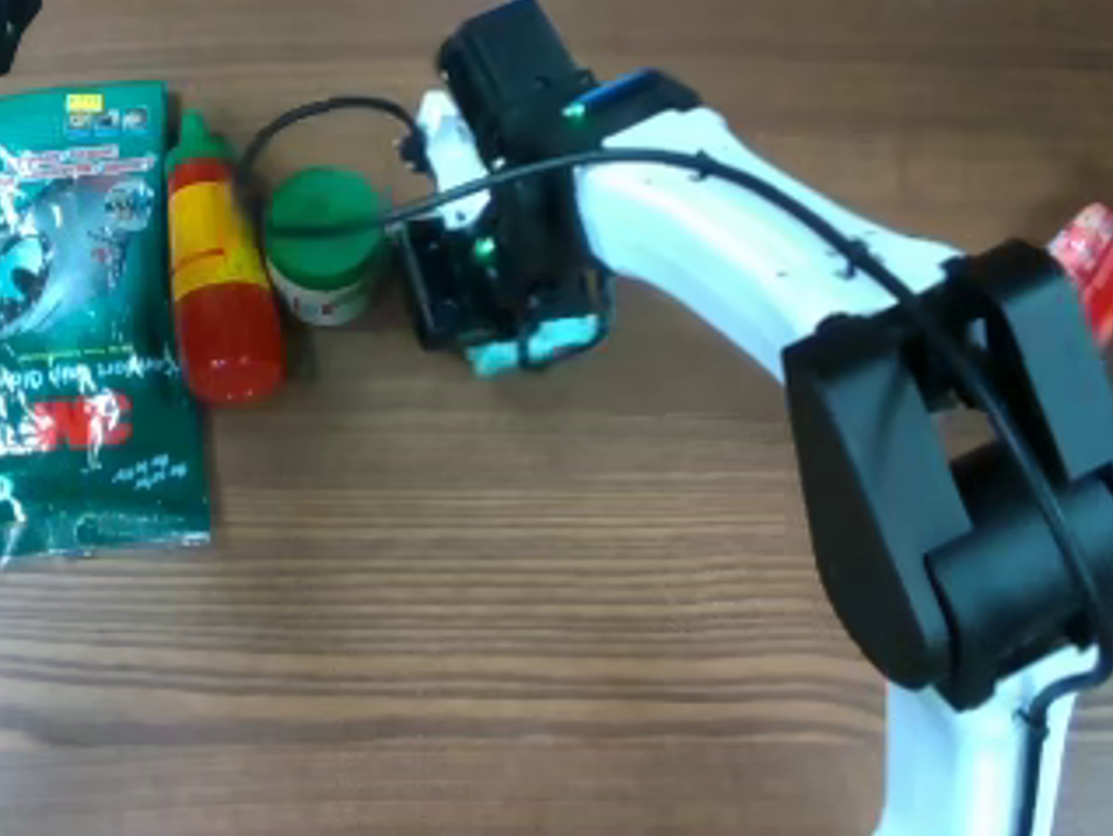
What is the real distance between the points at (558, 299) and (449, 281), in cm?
6.4
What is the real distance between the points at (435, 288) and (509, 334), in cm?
5.0
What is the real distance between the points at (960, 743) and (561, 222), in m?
0.268
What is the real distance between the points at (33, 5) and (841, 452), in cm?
45.7
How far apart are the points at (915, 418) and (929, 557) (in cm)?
4.6
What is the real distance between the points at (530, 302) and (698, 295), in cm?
21.5
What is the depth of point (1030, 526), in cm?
50.7
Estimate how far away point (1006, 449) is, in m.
0.527
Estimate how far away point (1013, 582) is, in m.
0.505
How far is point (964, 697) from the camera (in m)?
0.527
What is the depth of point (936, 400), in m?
0.543
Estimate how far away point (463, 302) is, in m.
0.840
